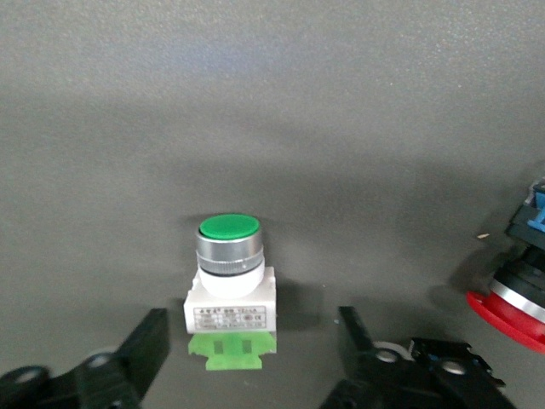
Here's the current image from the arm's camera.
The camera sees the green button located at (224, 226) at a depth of 13 cm.
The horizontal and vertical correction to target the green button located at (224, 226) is 1 cm to the left and 6 cm up.
